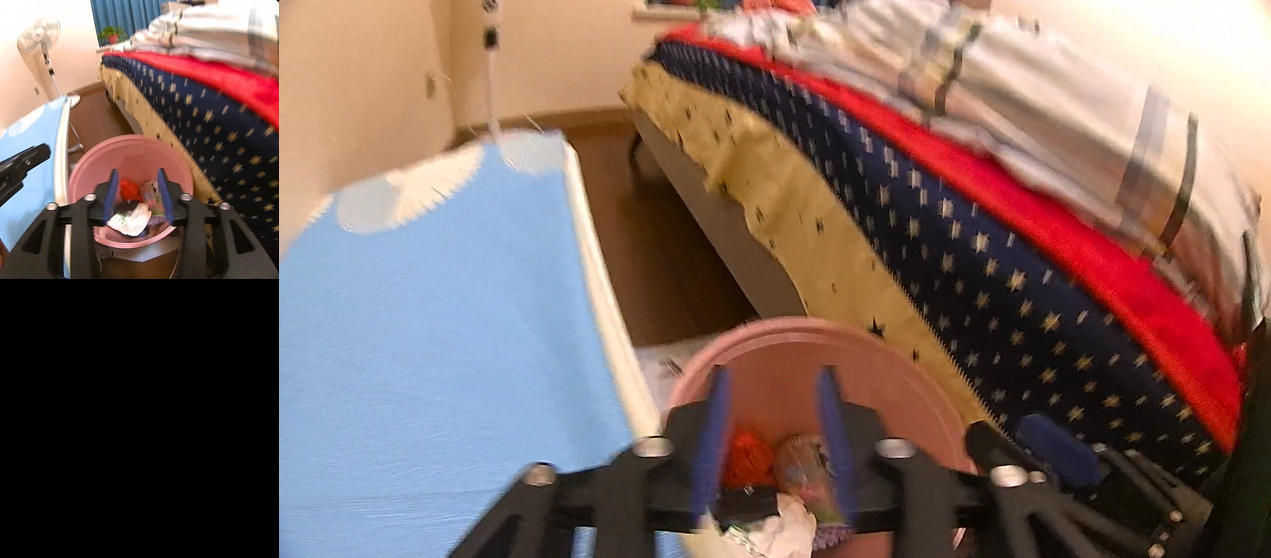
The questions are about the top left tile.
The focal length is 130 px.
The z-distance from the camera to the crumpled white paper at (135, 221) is 32.6 cm.
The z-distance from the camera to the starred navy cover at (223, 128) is 13.4 cm.
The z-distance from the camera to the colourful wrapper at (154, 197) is 37.2 cm.
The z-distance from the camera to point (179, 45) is 26.7 cm.
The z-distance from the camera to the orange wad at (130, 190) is 39.9 cm.
